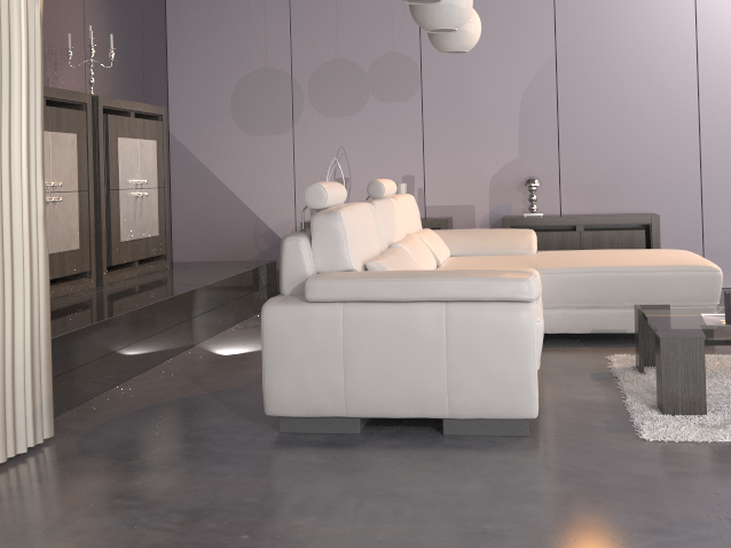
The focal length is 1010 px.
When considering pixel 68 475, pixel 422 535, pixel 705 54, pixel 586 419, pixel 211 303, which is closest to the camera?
pixel 422 535

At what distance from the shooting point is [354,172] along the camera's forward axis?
7.68m

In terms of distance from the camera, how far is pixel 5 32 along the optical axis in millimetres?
3180

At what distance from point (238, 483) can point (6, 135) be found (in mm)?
1310

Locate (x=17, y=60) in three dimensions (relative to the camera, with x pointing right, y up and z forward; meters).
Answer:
(-1.13, 0.69, 3.23)

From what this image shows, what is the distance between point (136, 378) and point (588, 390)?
197 centimetres

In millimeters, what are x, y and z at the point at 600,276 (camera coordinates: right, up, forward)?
(1171, -12, 5078)

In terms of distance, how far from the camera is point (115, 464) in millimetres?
3235

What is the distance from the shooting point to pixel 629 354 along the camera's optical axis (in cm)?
479

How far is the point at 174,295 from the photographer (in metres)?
5.18

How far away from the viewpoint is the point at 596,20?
728cm

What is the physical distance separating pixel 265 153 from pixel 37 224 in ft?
14.6

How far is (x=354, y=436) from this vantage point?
11.5ft

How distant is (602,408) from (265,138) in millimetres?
4562

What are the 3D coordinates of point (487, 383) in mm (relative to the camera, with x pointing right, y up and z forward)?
(402, -356, 3401)

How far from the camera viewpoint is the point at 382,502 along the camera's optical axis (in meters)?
2.80

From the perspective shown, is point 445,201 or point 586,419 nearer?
point 586,419

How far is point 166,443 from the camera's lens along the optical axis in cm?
348

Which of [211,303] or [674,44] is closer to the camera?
[211,303]

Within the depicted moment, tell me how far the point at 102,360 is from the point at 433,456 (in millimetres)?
1717

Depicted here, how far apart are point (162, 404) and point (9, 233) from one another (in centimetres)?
111

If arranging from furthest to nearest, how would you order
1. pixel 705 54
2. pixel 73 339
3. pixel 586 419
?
pixel 705 54
pixel 73 339
pixel 586 419

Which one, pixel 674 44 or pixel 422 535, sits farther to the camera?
pixel 674 44
